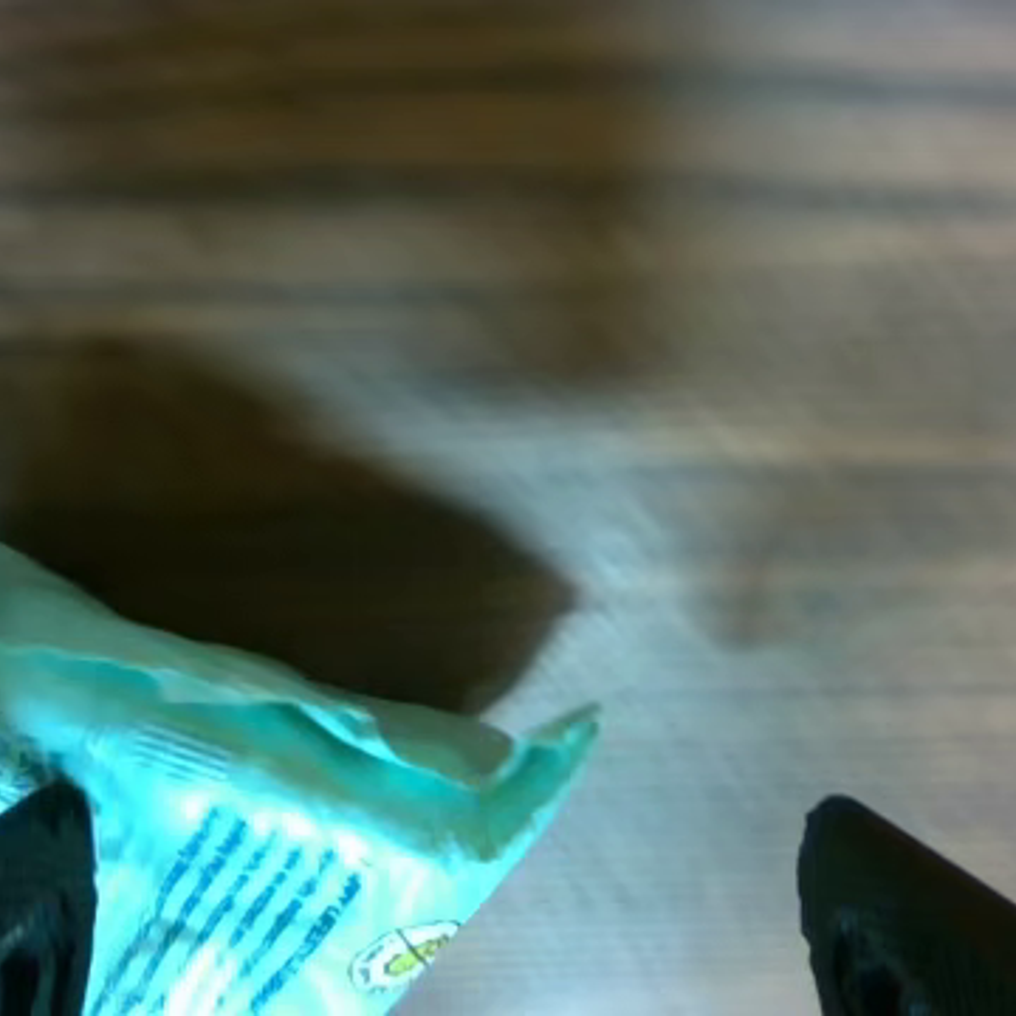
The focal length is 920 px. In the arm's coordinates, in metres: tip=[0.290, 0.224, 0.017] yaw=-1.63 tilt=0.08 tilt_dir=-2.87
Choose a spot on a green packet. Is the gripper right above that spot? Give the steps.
Green packet: pixel (320, 817)
Spot straight below the gripper: (469, 838)
Gap right in the picture ≈ -0.014 m
Gap up in the picture ≈ 0.005 m
Picture right, in the arm's axes = (cos(yaw), sin(yaw)) = (cos(-1.63), sin(-1.63)) = (-0.059, -0.998)
Picture up, in the arm's axes = (-sin(yaw), cos(yaw)) = (0.998, -0.059)
Move = gap right × picture right + gap up × picture up = -0.014 × (-0.059, -0.998) + 0.005 × (0.998, -0.059) = (0.006, 0.014) m
Target = tip + move = (0.290, 0.224) + (0.006, 0.014) = (0.296, 0.238) m
Distance to move = √(0.006² + 0.014²) = 0.015 m
Lined up (within 0.02 m)? 0.015 < 0.02, so yes
